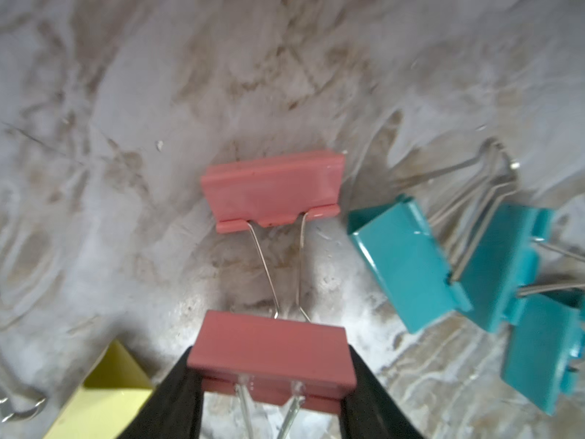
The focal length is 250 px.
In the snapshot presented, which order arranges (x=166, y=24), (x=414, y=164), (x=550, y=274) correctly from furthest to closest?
(x=550, y=274), (x=414, y=164), (x=166, y=24)

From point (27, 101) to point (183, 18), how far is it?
0.218 feet

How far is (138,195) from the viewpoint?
0.318 ft

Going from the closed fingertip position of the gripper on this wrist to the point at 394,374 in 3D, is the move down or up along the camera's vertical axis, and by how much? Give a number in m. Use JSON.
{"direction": "down", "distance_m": 0.025}

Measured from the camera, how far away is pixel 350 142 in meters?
0.10

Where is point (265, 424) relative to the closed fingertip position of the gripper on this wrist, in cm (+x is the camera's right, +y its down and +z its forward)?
(-0.7, 5.1, 3.4)

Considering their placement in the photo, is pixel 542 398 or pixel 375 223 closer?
pixel 375 223

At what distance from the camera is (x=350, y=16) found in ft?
0.31

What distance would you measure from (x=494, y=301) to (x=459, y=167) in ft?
0.18

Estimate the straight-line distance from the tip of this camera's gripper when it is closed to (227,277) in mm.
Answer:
37

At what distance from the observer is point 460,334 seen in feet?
0.43

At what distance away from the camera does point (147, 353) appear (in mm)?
112

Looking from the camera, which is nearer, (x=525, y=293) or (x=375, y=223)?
(x=375, y=223)

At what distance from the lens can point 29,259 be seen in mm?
96

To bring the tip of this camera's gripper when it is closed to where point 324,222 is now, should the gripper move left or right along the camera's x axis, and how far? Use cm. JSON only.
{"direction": "right", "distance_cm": 2.2}

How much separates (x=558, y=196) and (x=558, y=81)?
0.05 meters

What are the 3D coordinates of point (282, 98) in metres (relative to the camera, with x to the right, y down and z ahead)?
(-0.004, -0.045, 0.097)

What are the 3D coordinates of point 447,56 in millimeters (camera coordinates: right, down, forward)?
(61, -60, 102)

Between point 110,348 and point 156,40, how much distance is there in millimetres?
121

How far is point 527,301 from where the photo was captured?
12.7 cm

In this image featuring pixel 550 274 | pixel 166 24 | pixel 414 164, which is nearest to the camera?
pixel 166 24

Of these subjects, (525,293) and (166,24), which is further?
(525,293)

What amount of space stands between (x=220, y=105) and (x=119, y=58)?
0.04 metres

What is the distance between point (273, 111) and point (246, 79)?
0.049 feet

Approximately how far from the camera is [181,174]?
0.10 m

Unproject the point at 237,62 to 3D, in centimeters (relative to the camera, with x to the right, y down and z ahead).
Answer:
(-2.1, -5.6, 9.2)

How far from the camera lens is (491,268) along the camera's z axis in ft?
0.36
